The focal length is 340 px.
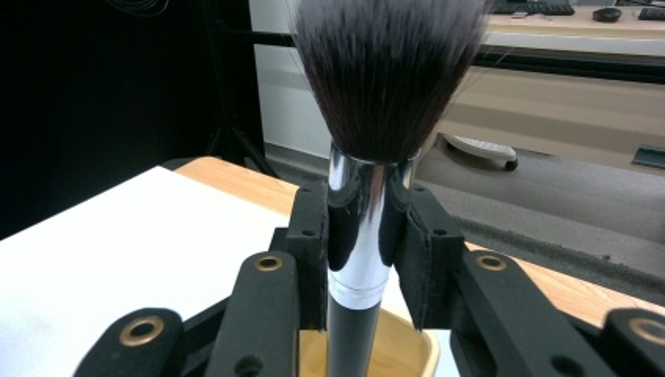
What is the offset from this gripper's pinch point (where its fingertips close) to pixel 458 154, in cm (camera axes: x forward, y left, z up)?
(173.5, -68.5, 19.6)

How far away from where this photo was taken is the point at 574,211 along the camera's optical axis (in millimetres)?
1409

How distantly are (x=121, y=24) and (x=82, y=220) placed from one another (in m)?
1.007

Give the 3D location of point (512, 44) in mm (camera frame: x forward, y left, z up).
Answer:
(950, -509, 406)

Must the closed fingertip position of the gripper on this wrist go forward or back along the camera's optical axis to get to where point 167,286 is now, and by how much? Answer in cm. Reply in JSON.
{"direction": "forward", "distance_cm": 25.3}

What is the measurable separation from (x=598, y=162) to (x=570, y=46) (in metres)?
0.449

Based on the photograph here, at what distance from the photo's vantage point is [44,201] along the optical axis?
1.114 m

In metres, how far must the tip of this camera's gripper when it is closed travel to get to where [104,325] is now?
0.335

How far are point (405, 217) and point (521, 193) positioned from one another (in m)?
1.667

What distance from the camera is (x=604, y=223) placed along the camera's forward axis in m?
1.335

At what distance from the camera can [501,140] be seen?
1262 mm

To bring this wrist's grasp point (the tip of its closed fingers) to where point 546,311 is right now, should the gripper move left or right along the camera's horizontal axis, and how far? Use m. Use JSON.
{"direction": "right", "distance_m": 0.027}

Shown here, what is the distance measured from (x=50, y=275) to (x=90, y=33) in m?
1.045

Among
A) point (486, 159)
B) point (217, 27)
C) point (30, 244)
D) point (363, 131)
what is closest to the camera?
point (363, 131)

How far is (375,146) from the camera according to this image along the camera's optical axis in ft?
0.249

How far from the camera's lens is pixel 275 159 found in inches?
73.72

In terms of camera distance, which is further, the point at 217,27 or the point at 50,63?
the point at 217,27

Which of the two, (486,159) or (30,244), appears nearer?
(30,244)

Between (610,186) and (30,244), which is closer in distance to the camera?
(30,244)

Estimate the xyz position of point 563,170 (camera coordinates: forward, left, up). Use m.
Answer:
(1.684, -1.160, 0.094)

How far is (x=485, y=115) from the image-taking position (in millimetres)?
1242

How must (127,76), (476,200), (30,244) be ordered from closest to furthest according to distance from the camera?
1. (30,244)
2. (127,76)
3. (476,200)

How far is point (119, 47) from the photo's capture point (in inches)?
46.52

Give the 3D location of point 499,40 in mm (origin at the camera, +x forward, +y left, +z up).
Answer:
(974, -485, 430)

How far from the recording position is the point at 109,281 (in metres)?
0.373

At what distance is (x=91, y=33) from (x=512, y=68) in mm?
1281

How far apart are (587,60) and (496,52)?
19.8 cm
